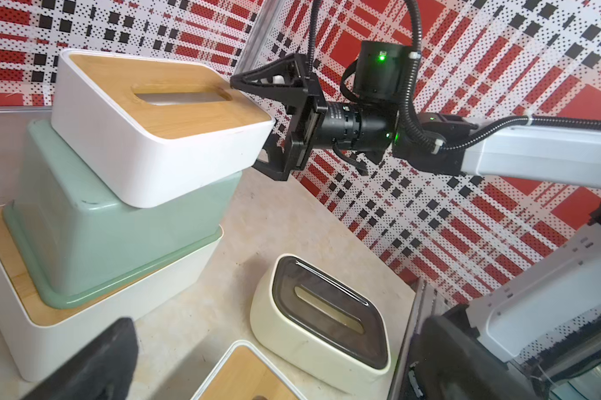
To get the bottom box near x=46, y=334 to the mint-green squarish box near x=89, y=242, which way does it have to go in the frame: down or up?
up
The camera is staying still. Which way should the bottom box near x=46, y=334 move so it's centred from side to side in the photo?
right
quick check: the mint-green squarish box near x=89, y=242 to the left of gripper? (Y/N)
Y
